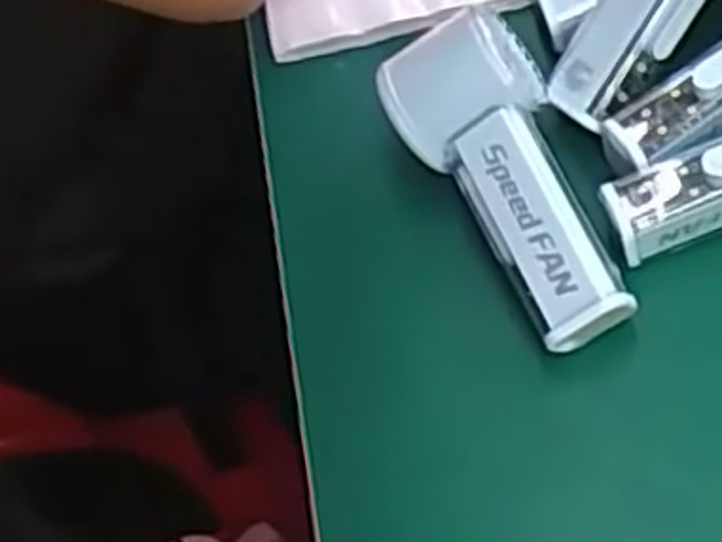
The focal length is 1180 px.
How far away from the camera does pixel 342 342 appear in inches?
20.73

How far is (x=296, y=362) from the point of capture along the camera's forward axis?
52.7 cm

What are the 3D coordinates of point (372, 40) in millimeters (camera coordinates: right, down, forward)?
(6, -116, 589)

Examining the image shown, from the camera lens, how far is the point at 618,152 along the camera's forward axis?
0.514 m

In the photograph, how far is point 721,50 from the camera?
1.653 ft

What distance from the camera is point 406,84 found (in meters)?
0.520

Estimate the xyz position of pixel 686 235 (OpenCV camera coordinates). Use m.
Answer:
(0.140, -0.015, 0.496)

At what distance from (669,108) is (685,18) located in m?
0.044

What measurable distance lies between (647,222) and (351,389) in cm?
14.6

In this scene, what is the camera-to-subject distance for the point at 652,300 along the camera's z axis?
0.499m

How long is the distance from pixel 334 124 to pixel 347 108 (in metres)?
0.010

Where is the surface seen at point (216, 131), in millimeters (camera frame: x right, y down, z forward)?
(-82, -81, 693)

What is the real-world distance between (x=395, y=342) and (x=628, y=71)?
6.32 inches

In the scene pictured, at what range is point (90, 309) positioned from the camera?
0.757 metres

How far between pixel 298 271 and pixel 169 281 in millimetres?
221

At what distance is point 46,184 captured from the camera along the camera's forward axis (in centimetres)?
70.8

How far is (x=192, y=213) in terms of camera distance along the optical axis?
71.8 cm

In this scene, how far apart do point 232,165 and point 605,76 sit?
0.863 ft
